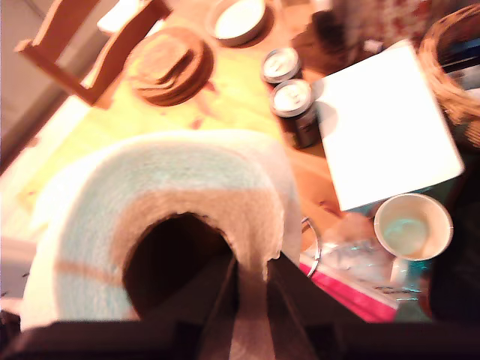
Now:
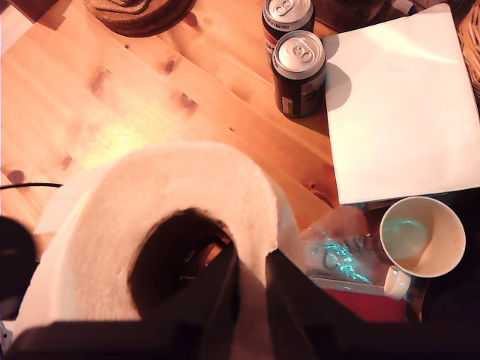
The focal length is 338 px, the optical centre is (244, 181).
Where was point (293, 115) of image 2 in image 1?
[297, 147]
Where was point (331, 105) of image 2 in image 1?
[324, 133]
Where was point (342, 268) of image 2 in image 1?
[354, 267]
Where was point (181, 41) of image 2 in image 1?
[204, 104]
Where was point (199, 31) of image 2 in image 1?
[218, 94]
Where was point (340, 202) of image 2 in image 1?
[342, 209]
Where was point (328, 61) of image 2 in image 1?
[317, 99]
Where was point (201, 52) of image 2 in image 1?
[220, 109]
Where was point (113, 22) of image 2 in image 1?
[151, 97]
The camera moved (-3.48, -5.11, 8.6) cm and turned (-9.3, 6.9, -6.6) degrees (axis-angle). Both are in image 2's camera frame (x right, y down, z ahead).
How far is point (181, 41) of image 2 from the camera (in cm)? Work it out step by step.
Same point in image 1: (204, 104)
Lens distortion: small
Without the rotation = (204, 104) rotated by (9.3, -6.9, 6.6) degrees = (172, 34)
Disparity in x = 172 - 181 = -9 px, too small to triangulate
Depth by eye ~ 55.6 cm
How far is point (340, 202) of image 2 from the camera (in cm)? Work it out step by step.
Same point in image 1: (342, 209)
Lens distortion: small
Without the rotation = (342, 209) rotated by (9.3, -6.9, 6.6) degrees = (298, 163)
Disparity in x = 298 - 340 = -42 px
Pixels from centre = 298 - 244 = 54 px
Depth = (focal length * move right - pixels from centre * move ahead) / disparity = (338 * (-3.48) - 54 * 8.6) / (-42) = (-1176.24 - 464.4) / (-42) = -1640.64 / (-42) = 39.1 cm
